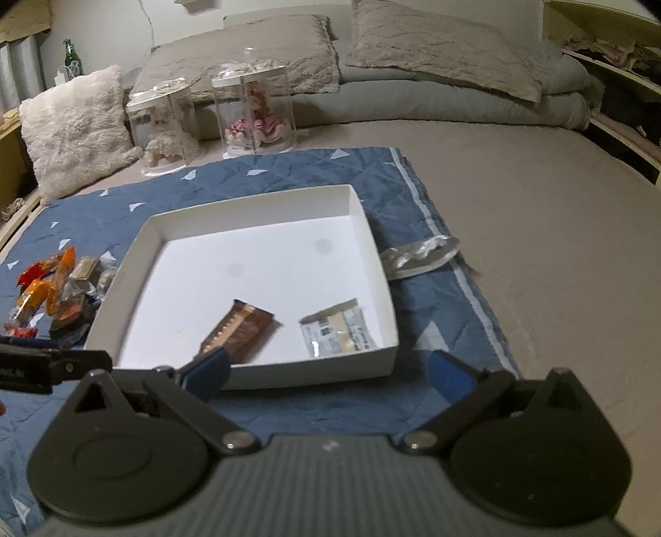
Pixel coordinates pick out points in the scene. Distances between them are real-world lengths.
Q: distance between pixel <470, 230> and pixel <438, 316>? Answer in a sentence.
The direct distance between pixel <470, 230> and pixel <438, 316> works out to 7.7 inches.
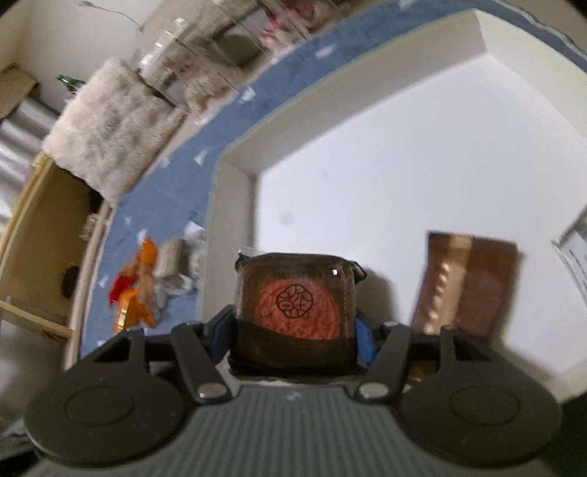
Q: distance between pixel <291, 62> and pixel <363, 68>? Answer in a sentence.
The direct distance between pixel <291, 62> and pixel <363, 68> works out to 8.9 inches.
